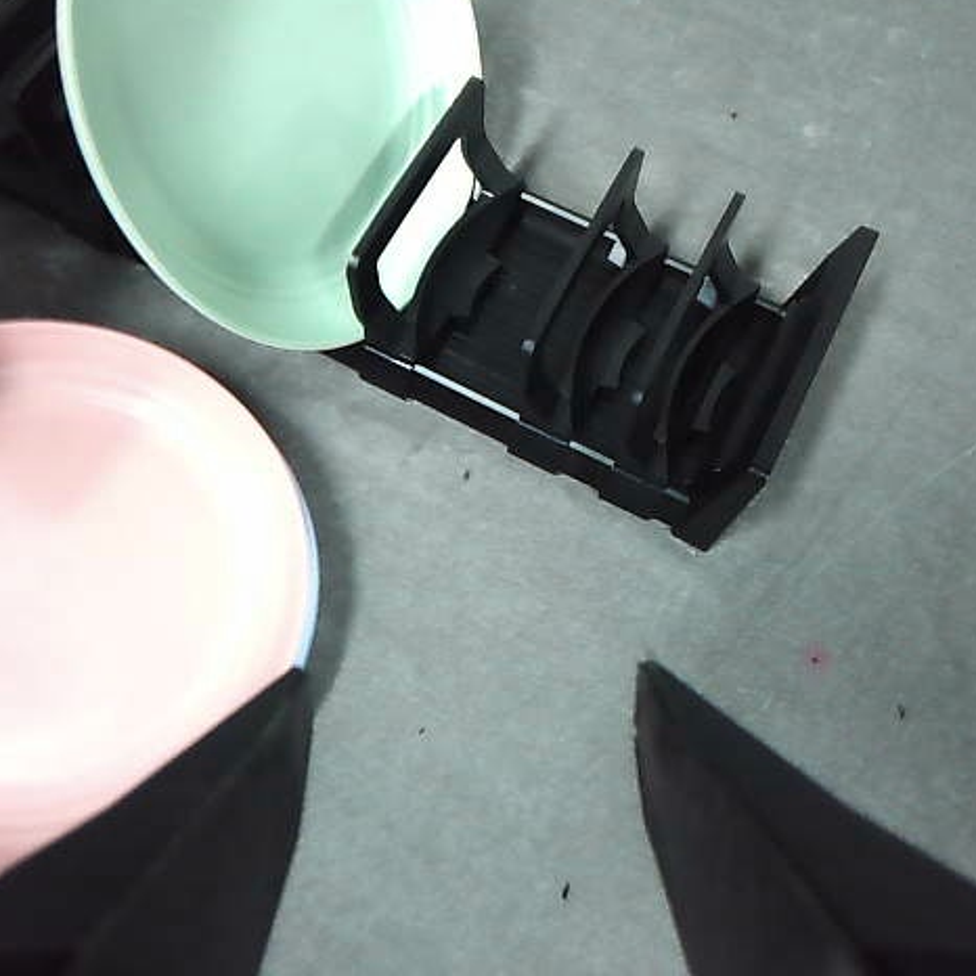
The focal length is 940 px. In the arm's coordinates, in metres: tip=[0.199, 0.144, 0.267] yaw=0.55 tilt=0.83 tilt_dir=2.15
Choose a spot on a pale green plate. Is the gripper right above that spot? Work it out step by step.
Pale green plate: pixel (262, 139)
Spot straight below the gripper: (480, 849)
Offset right in the image ~ -0.088 m
Offset up in the image ~ 0.256 m
Image right, in the arm's axes = (cos(yaw), sin(yaw)) = (cos(0.55), sin(0.55)) = (0.853, 0.523)
Image up, in the arm's axes = (-sin(yaw), cos(yaw)) = (-0.523, 0.853)
Move = offset right * image right + offset up * image up = -0.088 * (0.853, 0.523) + 0.256 * (-0.523, 0.853) = (-0.209, 0.172) m
Target = tip + move = (0.199, 0.144) + (-0.209, 0.172) = (-0.010, 0.316) m
Length of the move = sqrt((-0.209)**2 + 0.172**2) = 0.271 m
Lined up (within 0.02 m)? 0.271 >= 0.02, so no
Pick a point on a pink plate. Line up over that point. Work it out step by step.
Pink plate: pixel (32, 600)
Spot straight below the gripper: (480, 849)
Offset right in the image ~ -0.173 m
Offset up in the image ~ 0.086 m
Image right, in the arm's axes = (cos(yaw), sin(yaw)) = (cos(0.55), sin(0.55)) = (0.853, 0.523)
Image up, in the arm's axes = (-sin(yaw), cos(yaw)) = (-0.523, 0.853)
Move = offset right * image right + offset up * image up = -0.173 * (0.853, 0.523) + 0.086 * (-0.523, 0.853) = (-0.193, -0.017) m
Target = tip + move = (0.199, 0.144) + (-0.193, -0.017) = (0.006, 0.127) m
Length of the move = sqrt((-0.193)**2 + (-0.017)**2) = 0.194 m
Lined up before moving (within 0.02 m)? 0.194 >= 0.02, so no
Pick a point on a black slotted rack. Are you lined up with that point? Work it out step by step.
Black slotted rack: pixel (620, 369)
Spot straight below the gripper: (480, 849)
Offset right in the image ~ 0.059 m
Offset up in the image ~ 0.192 m
Image right, in the arm's axes = (cos(yaw), sin(yaw)) = (cos(0.55), sin(0.55)) = (0.853, 0.523)
Image up, in the arm's axes = (-sin(yaw), cos(yaw)) = (-0.523, 0.853)
Move = offset right * image right + offset up * image up = 0.059 * (0.853, 0.523) + 0.192 * (-0.523, 0.853) = (-0.050, 0.195) m
Target = tip + move = (0.199, 0.144) + (-0.050, 0.195) = (0.149, 0.339) m
Length of the move = sqrt((-0.050)**2 + 0.195**2) = 0.201 m
Lined up (within 0.02 m)? 0.201 >= 0.02, so no
